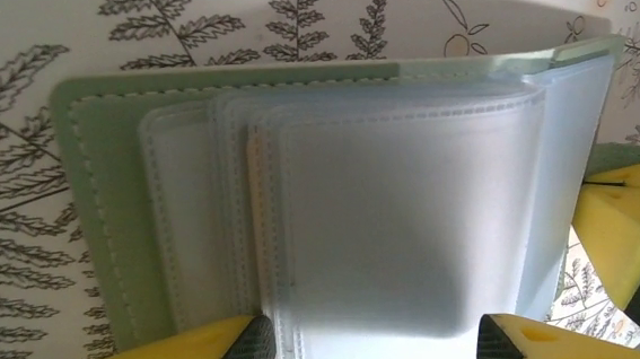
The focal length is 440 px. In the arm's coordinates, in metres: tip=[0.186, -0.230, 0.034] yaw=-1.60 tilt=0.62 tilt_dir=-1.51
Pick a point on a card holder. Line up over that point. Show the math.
Card holder: at (107, 194)
Going straight down, the gripper lands at: (353, 314)
Error right in the image ~ -0.040 m
Error up in the image ~ 0.037 m
Image right, in the arm's axes = (cos(yaw), sin(yaw)) = (cos(-1.60), sin(-1.60)) = (-0.029, -1.000)
Image up, in the arm's axes = (-sin(yaw), cos(yaw)) = (1.000, -0.029)
Move = error right * image right + error up * image up = -0.040 * (-0.029, -1.000) + 0.037 * (1.000, -0.029) = (0.038, 0.039) m
Target = tip + move = (0.186, -0.230) + (0.038, 0.039) = (0.224, -0.191) m
Length of the move = sqrt(0.038**2 + 0.039**2) = 0.054 m
Lined up before moving (within 0.02 m)? 0.054 >= 0.02, so no
